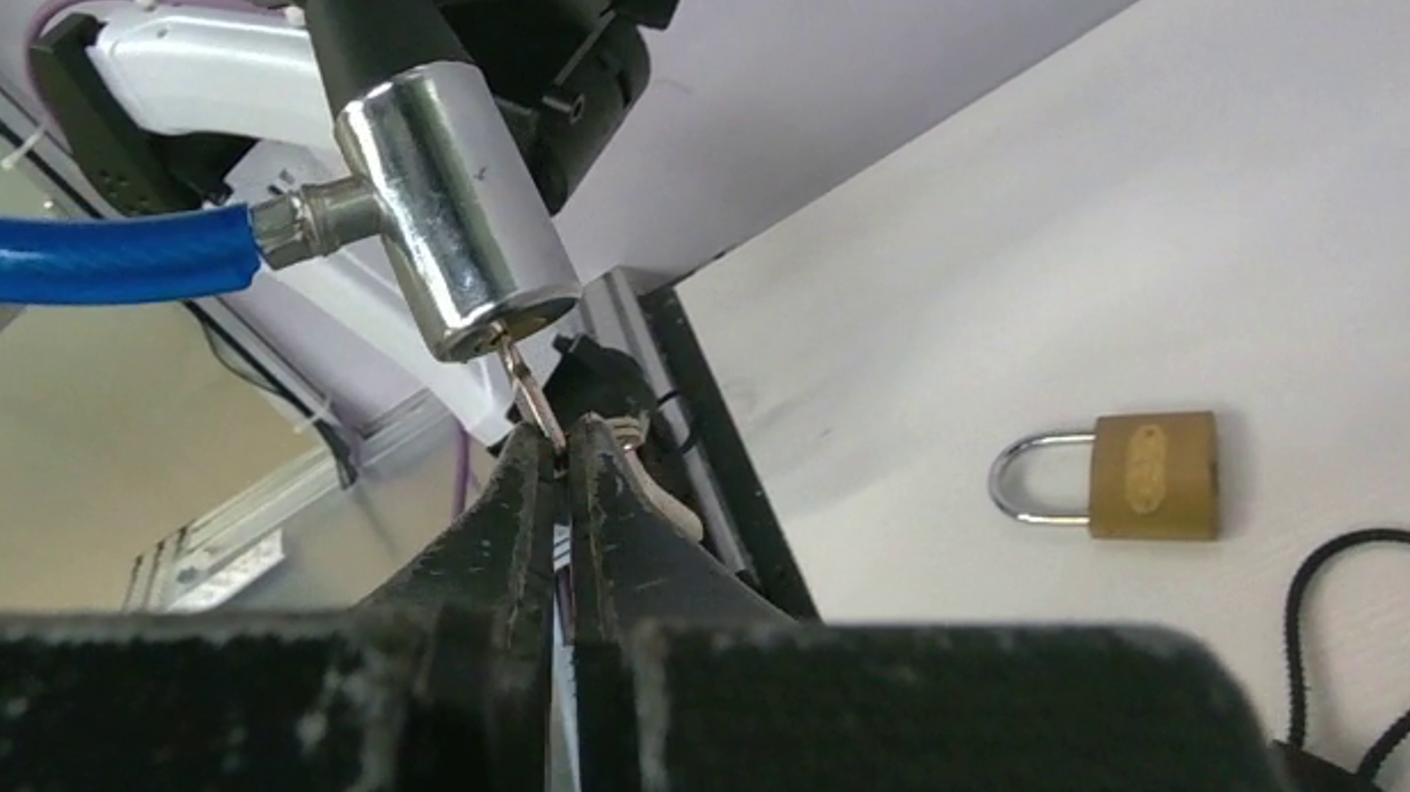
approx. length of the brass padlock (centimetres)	10.3
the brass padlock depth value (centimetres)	44.8
